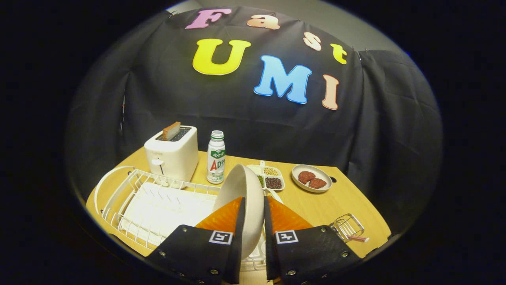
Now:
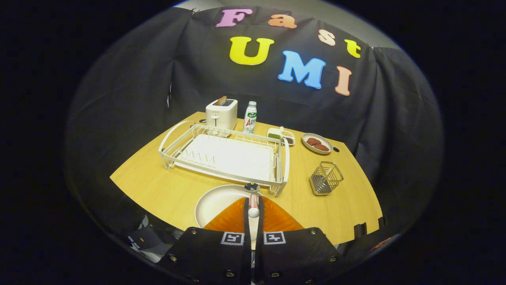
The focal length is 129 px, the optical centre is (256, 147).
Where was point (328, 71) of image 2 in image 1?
[314, 81]
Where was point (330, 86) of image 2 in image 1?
[317, 99]
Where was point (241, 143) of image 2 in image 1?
[206, 202]
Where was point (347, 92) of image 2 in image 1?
[335, 106]
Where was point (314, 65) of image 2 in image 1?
[298, 74]
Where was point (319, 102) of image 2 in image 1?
[305, 120]
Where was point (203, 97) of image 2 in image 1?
[158, 121]
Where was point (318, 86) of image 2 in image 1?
[303, 100]
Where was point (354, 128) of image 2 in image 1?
[342, 145]
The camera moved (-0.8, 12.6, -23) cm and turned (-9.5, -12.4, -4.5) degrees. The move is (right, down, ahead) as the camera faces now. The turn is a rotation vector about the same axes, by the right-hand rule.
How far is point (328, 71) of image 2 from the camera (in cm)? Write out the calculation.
Match in image 1: (314, 81)
Lens distortion: too large to triangulate
Depth ~ 74.5 cm
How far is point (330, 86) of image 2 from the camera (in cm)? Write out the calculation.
Match in image 1: (317, 99)
Lens distortion: too large to triangulate
Depth ~ 81.1 cm
